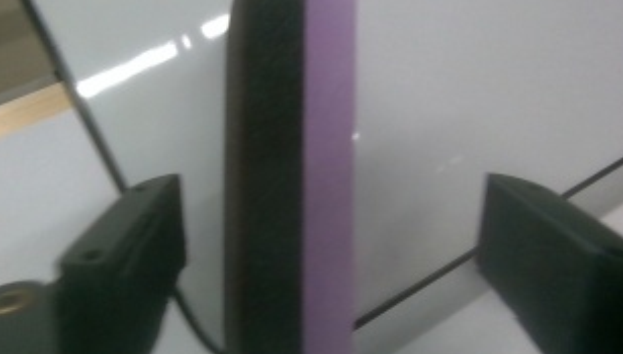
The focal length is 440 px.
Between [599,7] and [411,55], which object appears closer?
[411,55]

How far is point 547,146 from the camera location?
18.5 cm

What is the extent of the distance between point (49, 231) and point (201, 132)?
16.2cm

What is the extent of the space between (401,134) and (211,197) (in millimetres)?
74

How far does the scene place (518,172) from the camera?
181 mm

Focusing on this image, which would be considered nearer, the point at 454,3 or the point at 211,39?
the point at 211,39

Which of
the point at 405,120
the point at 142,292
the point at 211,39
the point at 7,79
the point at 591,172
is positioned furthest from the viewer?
the point at 7,79

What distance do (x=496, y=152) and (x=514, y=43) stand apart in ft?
0.149

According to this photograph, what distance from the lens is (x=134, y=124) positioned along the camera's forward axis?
0.139 metres

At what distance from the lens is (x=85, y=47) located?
13.4 cm

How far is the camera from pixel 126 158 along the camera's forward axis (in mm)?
138

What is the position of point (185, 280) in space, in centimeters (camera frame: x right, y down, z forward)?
(-4.2, 3.4, 14.4)

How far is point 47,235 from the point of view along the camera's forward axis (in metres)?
0.246

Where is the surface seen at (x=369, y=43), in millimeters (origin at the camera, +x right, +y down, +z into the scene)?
(21, -49, 163)

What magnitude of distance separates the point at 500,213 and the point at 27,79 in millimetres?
1358

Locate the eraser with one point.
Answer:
(290,195)

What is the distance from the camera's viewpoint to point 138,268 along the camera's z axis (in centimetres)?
7.1

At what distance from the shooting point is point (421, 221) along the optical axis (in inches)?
6.64
